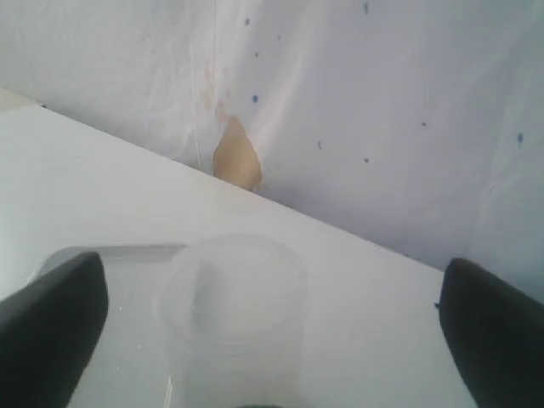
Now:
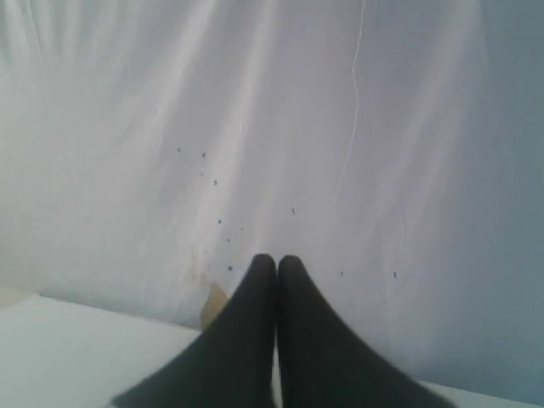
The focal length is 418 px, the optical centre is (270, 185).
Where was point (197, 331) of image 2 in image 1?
[208, 176]
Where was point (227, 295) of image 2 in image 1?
[248, 135]
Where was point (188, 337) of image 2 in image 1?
[194, 181]
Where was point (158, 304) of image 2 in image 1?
[165, 135]
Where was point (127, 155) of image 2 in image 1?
out of view
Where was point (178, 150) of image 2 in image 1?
out of view
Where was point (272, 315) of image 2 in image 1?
on the gripper
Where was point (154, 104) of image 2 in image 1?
out of view
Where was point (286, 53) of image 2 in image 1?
out of view
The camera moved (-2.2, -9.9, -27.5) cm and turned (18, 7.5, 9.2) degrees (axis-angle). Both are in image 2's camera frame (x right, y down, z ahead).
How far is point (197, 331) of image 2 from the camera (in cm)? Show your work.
Match in image 1: (208, 176)
Lens distortion: small
Without the rotation = (208, 176) rotated by (-18, -7.5, -9.2) degrees = (156, 328)
Disparity in x = 156 - 197 = -41 px
Pixels from centre = 156 - 270 = -114 px
Depth = (focal length * move right - pixels from centre * move ahead) / disparity = (418 * (-2.2) - (-114) * (-27.5)) / (-41) = (-919.6 - 3135) / (-41) = -4054.6 / (-41) = 98.9 cm
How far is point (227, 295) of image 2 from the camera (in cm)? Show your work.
Match in image 1: (248, 135)
Lens distortion: small
Without the rotation = (248, 135) rotated by (-18, -7.5, -9.2) degrees = (194, 276)
Disparity in x = 194 - 227 = -33 px
Pixels from centre = 194 - 270 = -76 px
Depth = (focal length * move right - pixels from centre * move ahead) / disparity = (418 * (-2.2) - (-76) * (-27.5)) / (-33) = (-919.6 - 2090) / (-33) = -3009.6 / (-33) = 91.2 cm
